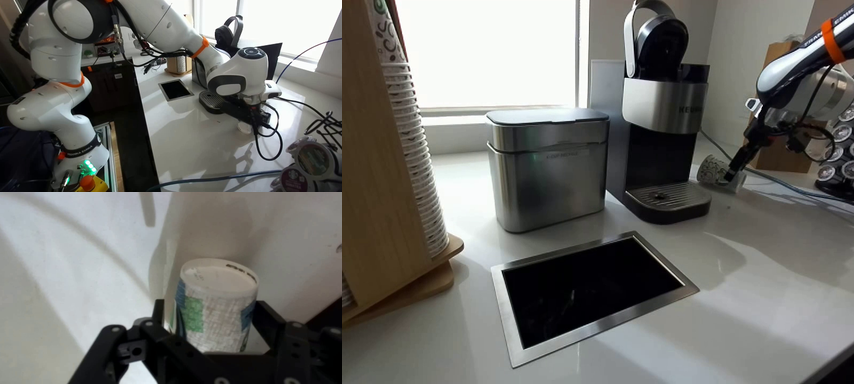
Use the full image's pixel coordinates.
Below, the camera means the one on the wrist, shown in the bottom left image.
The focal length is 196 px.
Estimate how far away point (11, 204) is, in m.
0.149
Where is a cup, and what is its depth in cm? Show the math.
Pixel: (216, 320)
Opposite edges: (175, 298), (252, 313)
Span in pixels = √((252 - 175)² + (313 - 298)²) = 78 px
Real span ≈ 5.7 cm
Depth = focal length · real span / span in pixels = 196 · 5.7 / 78 = 14.3 cm
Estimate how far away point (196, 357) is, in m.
0.084
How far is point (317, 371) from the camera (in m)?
0.117
